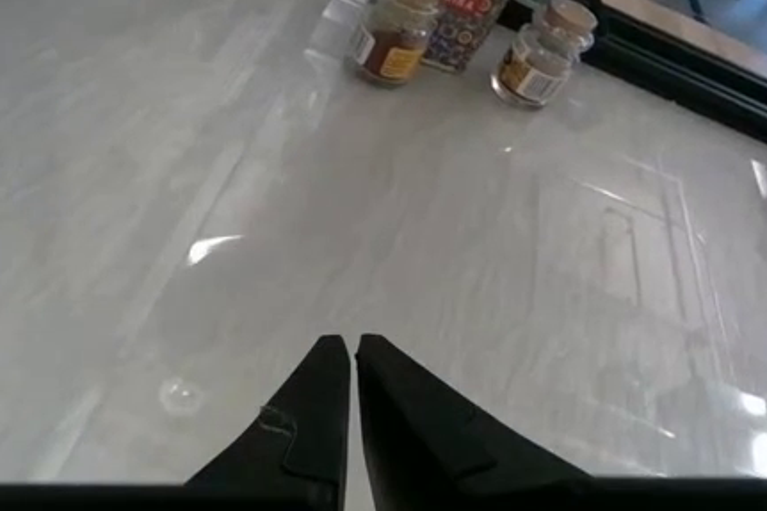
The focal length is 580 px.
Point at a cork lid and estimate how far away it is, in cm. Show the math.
Location: (566, 15)
Edge pixels: (546, 6), (594, 25)
Size in the image = sqrt((594 - 546)^2 + (25 - 6)^2) = 52 px
True size: about 3.1 cm
Depth = focal length * true size / size in the image = 580 * 3.1 / 52 = 34.6 cm
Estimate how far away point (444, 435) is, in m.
0.069
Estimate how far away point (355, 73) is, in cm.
33.9
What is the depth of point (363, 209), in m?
0.275
